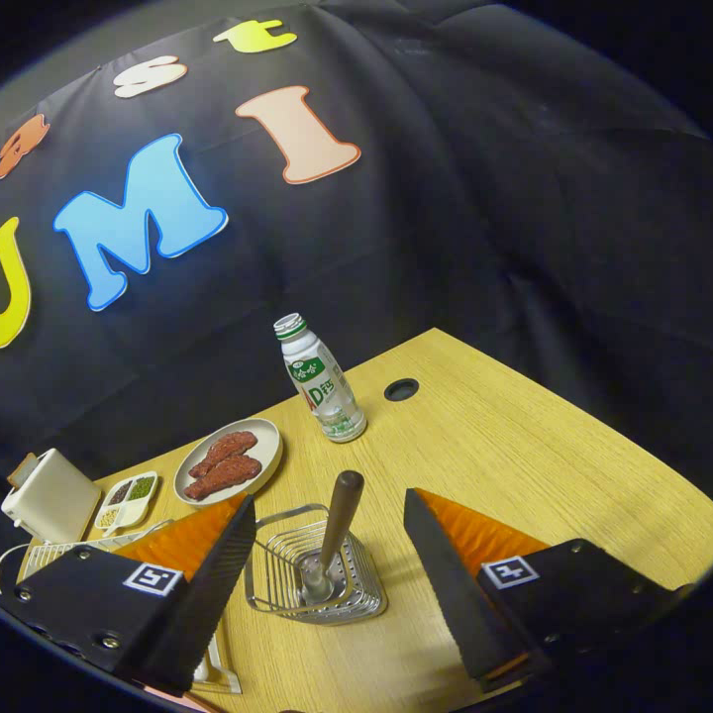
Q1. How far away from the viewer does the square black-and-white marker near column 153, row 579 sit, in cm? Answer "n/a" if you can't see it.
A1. 5.9

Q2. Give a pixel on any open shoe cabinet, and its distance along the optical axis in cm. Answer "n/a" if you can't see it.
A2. n/a

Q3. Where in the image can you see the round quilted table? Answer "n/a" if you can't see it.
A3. n/a

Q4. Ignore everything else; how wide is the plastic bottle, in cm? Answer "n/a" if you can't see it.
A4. 6.3

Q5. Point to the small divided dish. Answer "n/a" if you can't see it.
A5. column 128, row 497

